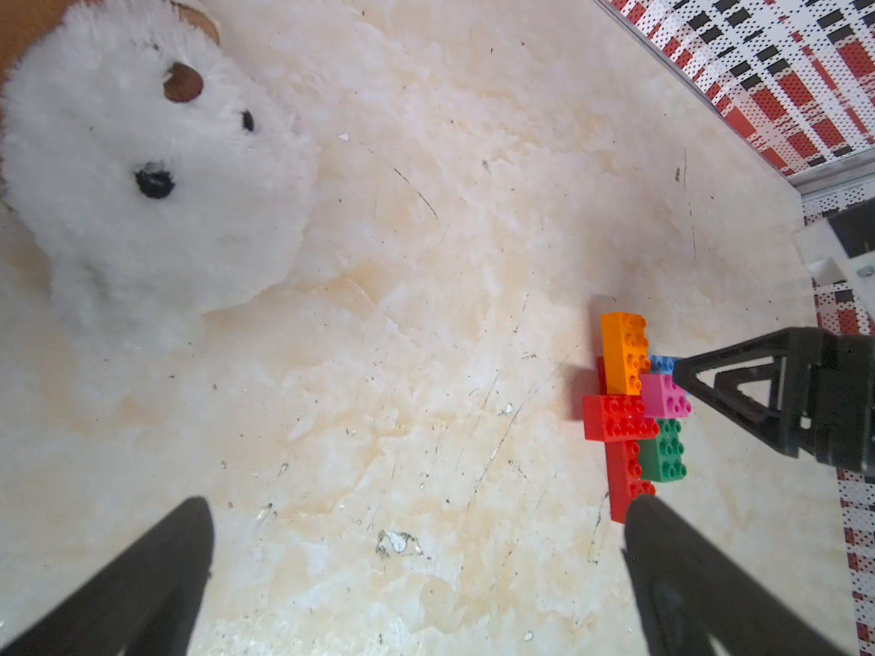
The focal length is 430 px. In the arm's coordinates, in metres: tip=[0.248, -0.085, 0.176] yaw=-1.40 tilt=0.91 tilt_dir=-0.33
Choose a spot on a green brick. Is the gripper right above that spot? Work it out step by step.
Green brick: pixel (661, 451)
Where the gripper would land: (259, 460)
Gap right in the picture ≈ 0.295 m
Gap up in the picture ≈ -0.003 m
Picture right, in the arm's axes = (cos(yaw), sin(yaw)) = (cos(-1.40), sin(-1.40)) = (0.170, -0.985)
Picture up, in the arm's axes = (-sin(yaw), cos(yaw)) = (0.985, 0.170)
Move = gap right · picture right + gap up · picture up = 0.295 · (0.170, -0.985) + (-0.003) · (0.985, 0.170) = (0.047, -0.291) m
Target = tip + move = (0.248, -0.085) + (0.047, -0.291) = (0.295, -0.376) m
Length of the move = √(0.047² + (-0.291)²) = 0.295 m
Lined up (within 0.02 m)? 0.295 ≥ 0.02, so no
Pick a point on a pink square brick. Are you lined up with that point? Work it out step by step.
Pink square brick: pixel (665, 404)
Where the gripper would land: (259, 460)
Gap right in the picture ≈ 0.285 m
Gap up in the picture ≈ 0.030 m
Picture right, in the arm's axes = (cos(yaw), sin(yaw)) = (cos(-1.40), sin(-1.40)) = (0.170, -0.985)
Picture up, in the arm's axes = (-sin(yaw), cos(yaw)) = (0.985, 0.170)
Move = gap right · picture right + gap up · picture up = 0.285 · (0.170, -0.985) + 0.030 · (0.985, 0.170) = (0.078, -0.276) m
Target = tip + move = (0.248, -0.085) + (0.078, -0.276) = (0.326, -0.361) m
Length of the move = √(0.078² + (-0.276)²) = 0.287 m
Lined up (within 0.02 m)? 0.287 ≥ 0.02, so no
